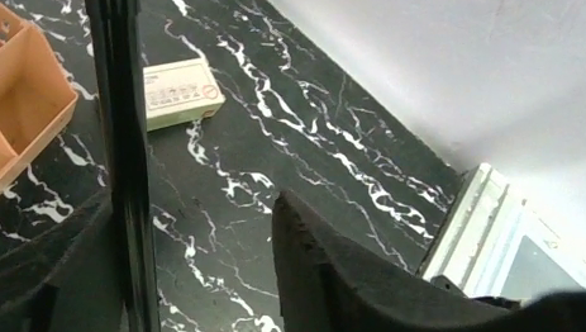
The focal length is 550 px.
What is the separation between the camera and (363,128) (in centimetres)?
69.6

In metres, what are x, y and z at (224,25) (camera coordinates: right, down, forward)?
(-0.083, -0.171, 0.656)

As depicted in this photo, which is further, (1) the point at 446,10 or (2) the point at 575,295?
(1) the point at 446,10

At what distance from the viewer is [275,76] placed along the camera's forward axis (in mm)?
662

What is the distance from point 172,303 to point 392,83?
408 mm

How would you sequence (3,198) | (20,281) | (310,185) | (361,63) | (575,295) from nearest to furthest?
(575,295)
(20,281)
(3,198)
(310,185)
(361,63)

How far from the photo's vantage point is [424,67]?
2.295 feet

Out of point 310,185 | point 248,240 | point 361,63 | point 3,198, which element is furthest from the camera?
point 361,63

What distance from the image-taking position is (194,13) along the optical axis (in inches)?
25.30

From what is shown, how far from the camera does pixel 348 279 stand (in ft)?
0.28

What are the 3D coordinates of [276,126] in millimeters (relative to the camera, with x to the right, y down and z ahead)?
(-20, -46, 630)

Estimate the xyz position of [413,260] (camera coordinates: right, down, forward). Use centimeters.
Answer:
(13.1, 10.4, 64.6)

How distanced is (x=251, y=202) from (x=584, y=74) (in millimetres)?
374

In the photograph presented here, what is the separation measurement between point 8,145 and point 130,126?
38.1 centimetres

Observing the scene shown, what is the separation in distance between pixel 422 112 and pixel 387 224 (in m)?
0.17

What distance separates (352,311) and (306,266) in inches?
1.11

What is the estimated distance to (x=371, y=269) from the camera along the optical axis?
9.3cm

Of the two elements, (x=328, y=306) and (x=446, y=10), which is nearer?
(x=328, y=306)

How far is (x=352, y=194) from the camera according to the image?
64.3 cm

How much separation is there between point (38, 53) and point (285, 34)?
0.34 metres

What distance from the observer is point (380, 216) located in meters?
0.65

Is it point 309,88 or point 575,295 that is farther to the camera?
point 309,88

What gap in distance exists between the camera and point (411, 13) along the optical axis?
660mm
